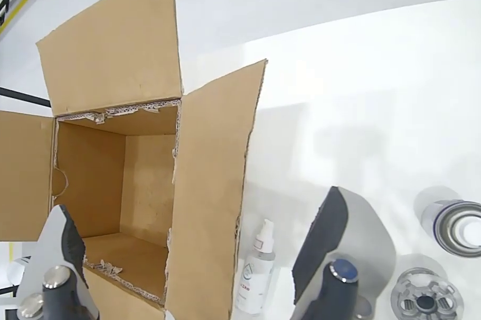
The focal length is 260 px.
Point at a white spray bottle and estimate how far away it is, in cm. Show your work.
Location: (256, 269)
Edge pixels: (246, 313), (270, 220)
Size in pixels = sqrt((270 - 246)**2 + (313 - 220)**2) = 96 px
True size ~ 13.3 cm
Depth = focal length * true size / size in pixels = 260 * 13.3 / 96 = 36.0 cm
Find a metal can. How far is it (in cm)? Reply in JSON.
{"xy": [460, 222], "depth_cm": 18.1}
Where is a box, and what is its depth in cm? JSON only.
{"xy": [114, 55], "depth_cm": 32.0}
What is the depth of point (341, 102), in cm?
33.0
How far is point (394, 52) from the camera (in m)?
0.29
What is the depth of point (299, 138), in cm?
36.3
